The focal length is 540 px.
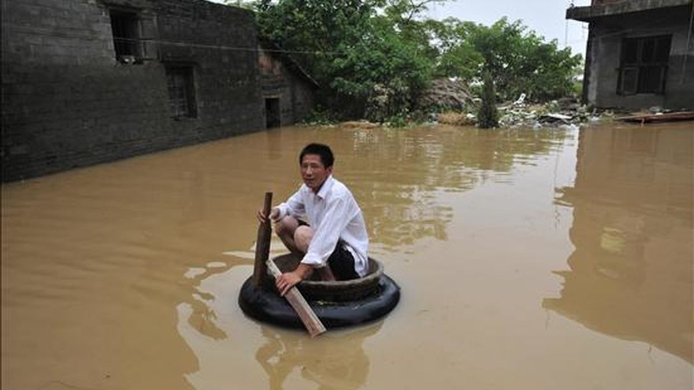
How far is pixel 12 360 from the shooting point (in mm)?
1472

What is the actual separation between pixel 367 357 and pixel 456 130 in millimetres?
12675

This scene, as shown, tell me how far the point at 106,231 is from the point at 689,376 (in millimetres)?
4991

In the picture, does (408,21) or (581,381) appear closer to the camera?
(581,381)

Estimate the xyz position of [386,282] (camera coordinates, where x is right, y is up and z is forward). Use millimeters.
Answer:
(274, -612, 3805)

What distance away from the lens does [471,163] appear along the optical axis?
9.67 metres

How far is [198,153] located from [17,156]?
370 centimetres

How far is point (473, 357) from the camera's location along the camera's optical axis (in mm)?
3133

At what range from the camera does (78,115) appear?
982 cm

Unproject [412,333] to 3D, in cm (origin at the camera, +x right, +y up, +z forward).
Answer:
(41, -87, 342)

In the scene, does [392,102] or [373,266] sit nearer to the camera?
[373,266]

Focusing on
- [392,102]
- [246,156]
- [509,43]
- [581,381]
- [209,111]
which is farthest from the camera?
[509,43]

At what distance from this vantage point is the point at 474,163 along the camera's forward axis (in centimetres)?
973

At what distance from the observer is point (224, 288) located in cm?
411

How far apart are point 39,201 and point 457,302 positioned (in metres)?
5.54

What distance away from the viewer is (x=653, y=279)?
4242 millimetres

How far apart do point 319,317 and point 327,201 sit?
0.72 m

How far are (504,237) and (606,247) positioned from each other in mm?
909

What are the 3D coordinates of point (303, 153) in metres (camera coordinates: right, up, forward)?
(-0.27, 0.26, 3.46)

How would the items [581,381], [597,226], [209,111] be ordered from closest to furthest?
[581,381]
[597,226]
[209,111]

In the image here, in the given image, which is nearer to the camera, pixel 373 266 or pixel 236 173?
pixel 373 266

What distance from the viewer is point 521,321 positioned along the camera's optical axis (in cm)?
359

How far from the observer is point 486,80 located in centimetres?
1516
